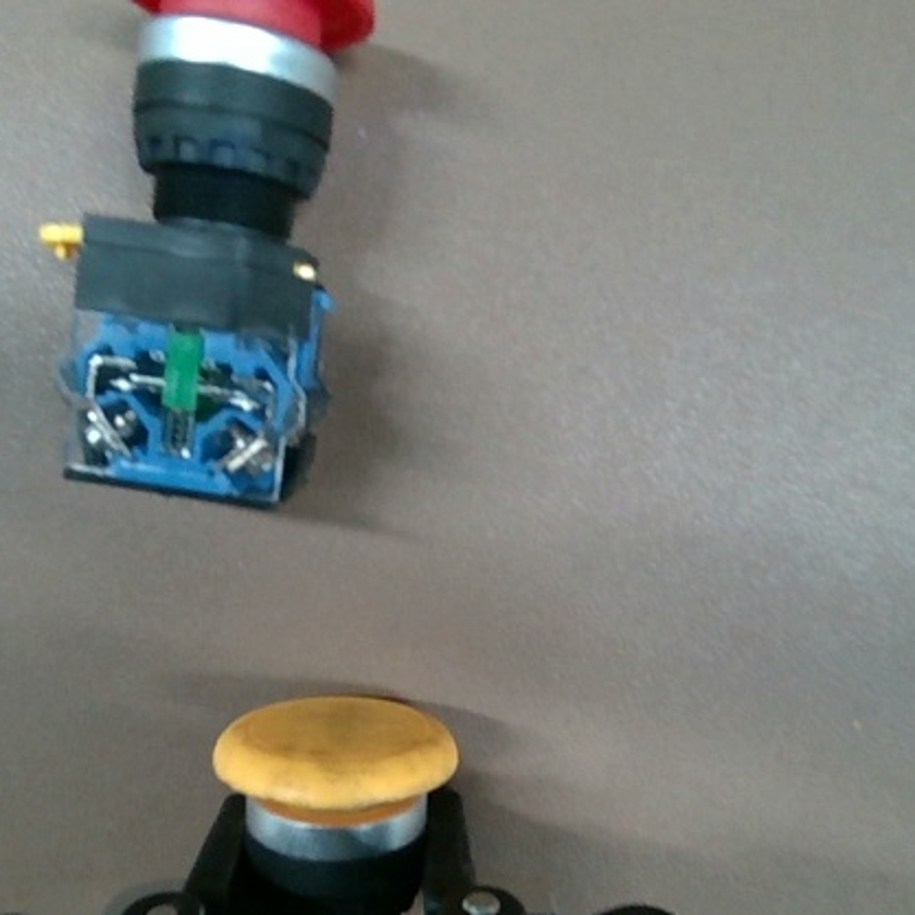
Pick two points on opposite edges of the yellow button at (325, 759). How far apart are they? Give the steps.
True size ≈ 3.8 cm
Edges: (216, 768), (454, 750)
Size in pixels = √((454 − 216)² + (768 − 750)²) = 239 px
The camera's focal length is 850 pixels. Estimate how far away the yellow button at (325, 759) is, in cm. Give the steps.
Depth = focal length × true size / size in pixels = 850 × 3.8 / 239 = 13.5 cm
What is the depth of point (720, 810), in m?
0.15
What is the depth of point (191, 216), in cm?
12.2
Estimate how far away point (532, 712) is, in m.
0.15
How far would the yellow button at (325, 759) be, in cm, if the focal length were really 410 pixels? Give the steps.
Depth = focal length × true size / size in pixels = 410 × 3.8 / 239 = 6.5 cm
